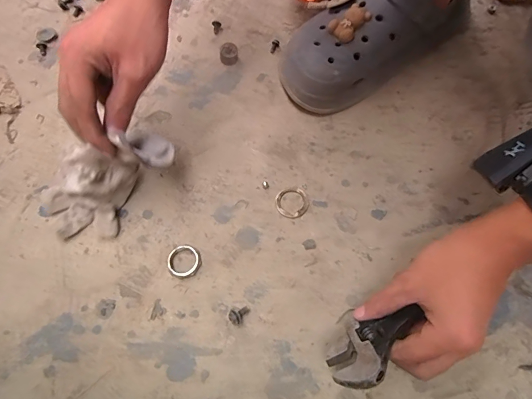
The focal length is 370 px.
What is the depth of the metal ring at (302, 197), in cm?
38.1
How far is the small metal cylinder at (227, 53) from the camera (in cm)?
45.4
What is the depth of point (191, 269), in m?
0.351
